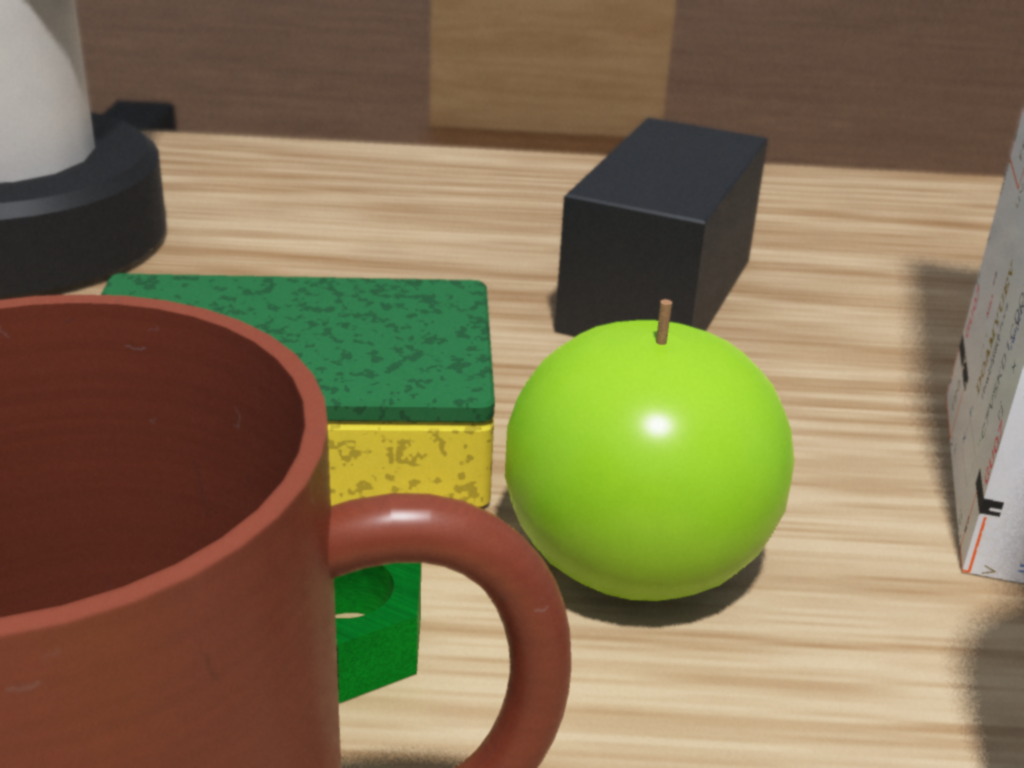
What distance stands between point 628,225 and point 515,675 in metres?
0.22

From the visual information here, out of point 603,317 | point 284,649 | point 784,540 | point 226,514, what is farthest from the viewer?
point 603,317

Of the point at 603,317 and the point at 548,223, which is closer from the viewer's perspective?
the point at 603,317

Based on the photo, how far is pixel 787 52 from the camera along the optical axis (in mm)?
3260

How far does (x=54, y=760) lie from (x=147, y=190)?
325 mm

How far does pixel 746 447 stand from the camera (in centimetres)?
26.1

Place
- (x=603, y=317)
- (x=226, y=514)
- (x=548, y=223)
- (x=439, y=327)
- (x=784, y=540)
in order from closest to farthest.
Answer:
(x=226, y=514) → (x=784, y=540) → (x=439, y=327) → (x=603, y=317) → (x=548, y=223)

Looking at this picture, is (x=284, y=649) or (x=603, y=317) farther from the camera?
(x=603, y=317)

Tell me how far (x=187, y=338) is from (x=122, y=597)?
6.7 cm

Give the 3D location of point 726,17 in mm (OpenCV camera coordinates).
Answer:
(631, -1078, 3564)

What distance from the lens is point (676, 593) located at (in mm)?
274

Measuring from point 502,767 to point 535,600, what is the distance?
0.04m

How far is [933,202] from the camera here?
52.7 cm

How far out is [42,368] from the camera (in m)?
0.20

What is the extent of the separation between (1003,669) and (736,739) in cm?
6.9

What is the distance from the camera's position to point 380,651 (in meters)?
0.26

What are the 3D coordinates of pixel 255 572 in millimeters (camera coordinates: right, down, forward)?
(-31, 23, 146)

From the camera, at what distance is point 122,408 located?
0.20m

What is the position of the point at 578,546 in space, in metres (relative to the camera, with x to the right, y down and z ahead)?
(0.015, 0.036, 0.267)

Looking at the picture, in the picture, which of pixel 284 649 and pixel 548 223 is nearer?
pixel 284 649

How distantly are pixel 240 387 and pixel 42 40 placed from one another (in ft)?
0.86

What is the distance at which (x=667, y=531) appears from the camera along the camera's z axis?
0.26 meters

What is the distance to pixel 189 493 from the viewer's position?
209 mm
